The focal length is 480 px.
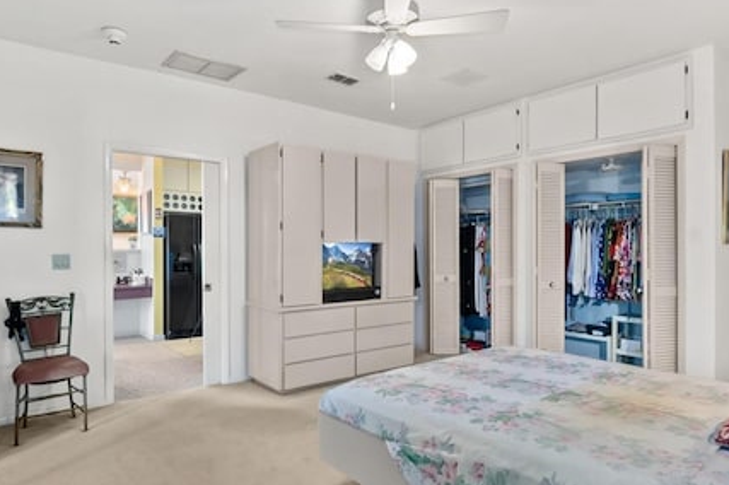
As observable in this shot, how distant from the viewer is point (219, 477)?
267cm

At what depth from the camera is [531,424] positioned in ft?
5.90

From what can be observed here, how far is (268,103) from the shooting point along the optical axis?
485cm

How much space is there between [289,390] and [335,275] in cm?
114

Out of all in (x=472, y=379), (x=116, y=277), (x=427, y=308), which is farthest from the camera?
(x=116, y=277)

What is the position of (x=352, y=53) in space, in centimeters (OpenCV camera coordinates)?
(-9, -145, 377)

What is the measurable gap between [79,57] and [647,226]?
476 cm

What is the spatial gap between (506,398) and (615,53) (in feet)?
9.83

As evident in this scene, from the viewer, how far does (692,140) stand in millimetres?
3670

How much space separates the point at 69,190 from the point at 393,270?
2938mm

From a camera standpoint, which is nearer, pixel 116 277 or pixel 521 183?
pixel 521 183

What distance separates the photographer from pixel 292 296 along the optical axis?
4232 millimetres

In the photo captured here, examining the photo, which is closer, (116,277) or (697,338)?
(697,338)

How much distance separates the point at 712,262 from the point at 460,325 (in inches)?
108

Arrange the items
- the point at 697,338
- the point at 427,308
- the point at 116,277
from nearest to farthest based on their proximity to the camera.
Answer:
the point at 697,338
the point at 427,308
the point at 116,277

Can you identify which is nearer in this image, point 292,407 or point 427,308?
point 292,407

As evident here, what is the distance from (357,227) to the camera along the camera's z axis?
4.70 meters

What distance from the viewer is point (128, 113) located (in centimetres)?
407

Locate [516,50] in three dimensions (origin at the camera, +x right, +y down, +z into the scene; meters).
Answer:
(1.16, -1.46, 3.69)

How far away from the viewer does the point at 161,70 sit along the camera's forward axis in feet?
13.7

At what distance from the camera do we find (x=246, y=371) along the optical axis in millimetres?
4649

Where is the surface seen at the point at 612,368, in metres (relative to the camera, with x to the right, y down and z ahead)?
(1.38, 0.70, 2.61)

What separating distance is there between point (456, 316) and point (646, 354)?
6.84 feet
